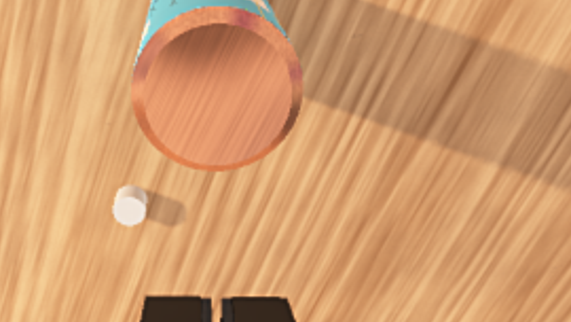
The can @ (x=214, y=66) and the cap @ (x=130, y=204): which is further from the camera?
1: the can
2: the cap
2

What's the camera depth reading for the point at (x=58, y=24)?
1: 6.9 inches
2: 12.1 inches
2

I'm trying to figure out if the point at (x=182, y=81) or the point at (x=111, y=282) is closer to the camera. Which?
1: the point at (x=111, y=282)
2: the point at (x=182, y=81)
2

From where the camera stands, is the point at (x=250, y=117) or the point at (x=100, y=111) closer?
1: the point at (x=100, y=111)
2: the point at (x=250, y=117)
2

